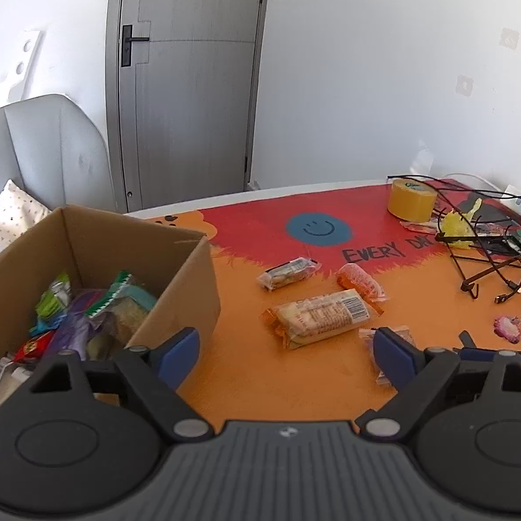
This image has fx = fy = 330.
In reality, the biscuit pack is 0.039m wide.
In the comparison between the grey chair and the cardboard box, the closer to the camera is the cardboard box.
In real life, the biscuit pack is about 0.089m long.
